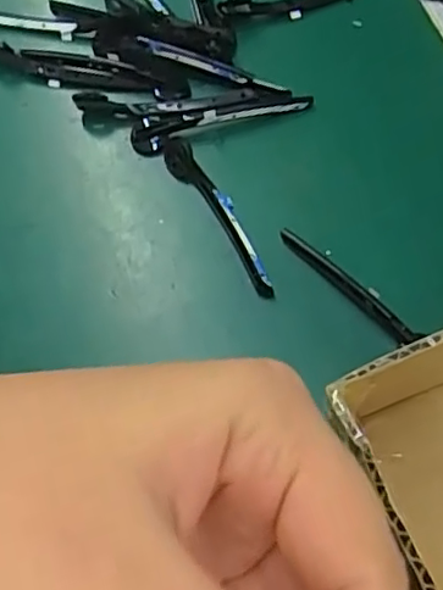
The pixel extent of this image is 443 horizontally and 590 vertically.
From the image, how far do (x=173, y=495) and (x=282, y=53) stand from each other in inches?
9.03

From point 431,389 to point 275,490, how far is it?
11.8cm

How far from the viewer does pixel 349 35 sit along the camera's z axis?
0.300m

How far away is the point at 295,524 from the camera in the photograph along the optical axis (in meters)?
0.126

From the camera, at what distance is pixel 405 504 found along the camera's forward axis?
8.43 inches

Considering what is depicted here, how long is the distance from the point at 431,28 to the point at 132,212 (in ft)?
0.501

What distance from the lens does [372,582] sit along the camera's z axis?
4.74 inches

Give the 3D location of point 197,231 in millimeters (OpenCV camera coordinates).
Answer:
(-9, -25, 272)

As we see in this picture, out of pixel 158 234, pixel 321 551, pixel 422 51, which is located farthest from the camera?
pixel 422 51

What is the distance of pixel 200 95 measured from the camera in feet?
0.953

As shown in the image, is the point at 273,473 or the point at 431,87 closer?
the point at 273,473

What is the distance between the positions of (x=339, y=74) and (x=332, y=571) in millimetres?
224

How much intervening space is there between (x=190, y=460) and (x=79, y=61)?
0.724 feet

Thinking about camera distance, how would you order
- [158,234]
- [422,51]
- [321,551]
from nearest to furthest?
[321,551]
[158,234]
[422,51]

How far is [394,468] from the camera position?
21.9cm

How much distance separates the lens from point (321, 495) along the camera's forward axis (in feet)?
0.412

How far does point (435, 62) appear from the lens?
296 millimetres

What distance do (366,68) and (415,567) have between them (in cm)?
20.9

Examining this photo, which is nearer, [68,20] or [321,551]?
[321,551]

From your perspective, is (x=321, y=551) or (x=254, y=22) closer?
(x=321, y=551)

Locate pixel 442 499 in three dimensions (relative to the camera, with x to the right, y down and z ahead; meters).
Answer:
(0.069, 0.064, 0.214)

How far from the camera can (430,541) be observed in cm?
20.9

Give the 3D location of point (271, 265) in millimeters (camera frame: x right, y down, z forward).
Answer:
(19, -11, 257)
